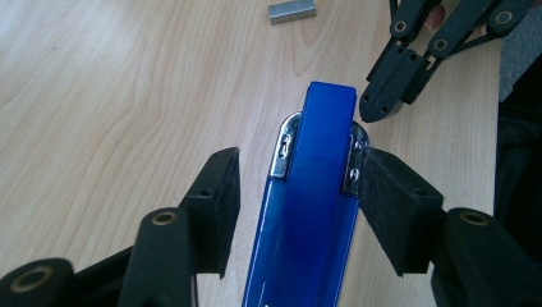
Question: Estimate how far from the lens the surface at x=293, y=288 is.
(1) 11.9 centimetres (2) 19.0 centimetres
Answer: 1

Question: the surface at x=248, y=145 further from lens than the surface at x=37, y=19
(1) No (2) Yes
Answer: 1

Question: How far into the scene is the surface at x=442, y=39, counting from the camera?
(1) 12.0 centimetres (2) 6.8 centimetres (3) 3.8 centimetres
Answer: 1

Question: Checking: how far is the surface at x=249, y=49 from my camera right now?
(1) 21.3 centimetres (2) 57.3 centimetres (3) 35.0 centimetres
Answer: 1

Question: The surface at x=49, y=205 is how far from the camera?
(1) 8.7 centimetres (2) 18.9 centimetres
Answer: 2

